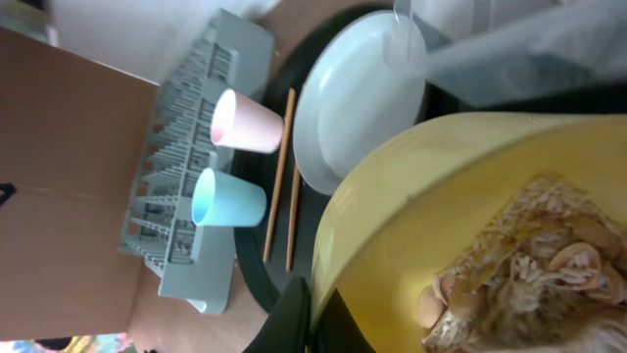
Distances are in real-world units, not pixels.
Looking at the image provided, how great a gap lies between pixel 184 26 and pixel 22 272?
789 mm

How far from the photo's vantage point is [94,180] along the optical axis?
969mm

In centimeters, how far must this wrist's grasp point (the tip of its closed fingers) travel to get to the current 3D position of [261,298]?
31.6

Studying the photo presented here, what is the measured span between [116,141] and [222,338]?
2.657 feet

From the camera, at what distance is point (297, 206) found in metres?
0.389

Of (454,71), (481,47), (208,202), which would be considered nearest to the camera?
(481,47)

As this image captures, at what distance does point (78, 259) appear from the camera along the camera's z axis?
0.931 meters

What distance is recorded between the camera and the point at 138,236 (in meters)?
0.834

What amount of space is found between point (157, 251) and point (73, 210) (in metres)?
0.487

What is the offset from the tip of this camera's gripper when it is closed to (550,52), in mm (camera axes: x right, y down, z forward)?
(103, -88, 41)

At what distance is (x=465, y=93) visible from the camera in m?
0.183

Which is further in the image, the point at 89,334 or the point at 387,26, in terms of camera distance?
the point at 89,334

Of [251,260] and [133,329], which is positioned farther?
[133,329]

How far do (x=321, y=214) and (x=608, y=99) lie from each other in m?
0.248

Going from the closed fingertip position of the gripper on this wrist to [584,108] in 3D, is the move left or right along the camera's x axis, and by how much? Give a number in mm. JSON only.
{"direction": "right", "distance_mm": 148}

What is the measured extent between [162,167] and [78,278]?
1.428 ft

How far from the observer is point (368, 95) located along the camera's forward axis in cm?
32.8

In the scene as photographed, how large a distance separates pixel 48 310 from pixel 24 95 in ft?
1.988

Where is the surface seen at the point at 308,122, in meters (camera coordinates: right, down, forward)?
(-0.003, -0.066, 0.390)

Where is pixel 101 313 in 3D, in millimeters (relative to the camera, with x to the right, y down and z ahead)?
(-635, 416, 954)

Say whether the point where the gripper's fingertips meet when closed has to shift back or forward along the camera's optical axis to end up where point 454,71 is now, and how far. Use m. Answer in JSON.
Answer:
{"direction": "forward", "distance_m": 0.061}

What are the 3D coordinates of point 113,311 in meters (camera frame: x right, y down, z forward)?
(-0.609, 0.417, 0.971)

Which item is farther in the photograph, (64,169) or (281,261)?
(64,169)

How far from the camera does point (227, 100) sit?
439 millimetres

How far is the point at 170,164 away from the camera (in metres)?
0.785

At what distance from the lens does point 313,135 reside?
15.13 inches

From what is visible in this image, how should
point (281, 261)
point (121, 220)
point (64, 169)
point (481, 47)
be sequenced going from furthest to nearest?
1. point (121, 220)
2. point (64, 169)
3. point (281, 261)
4. point (481, 47)
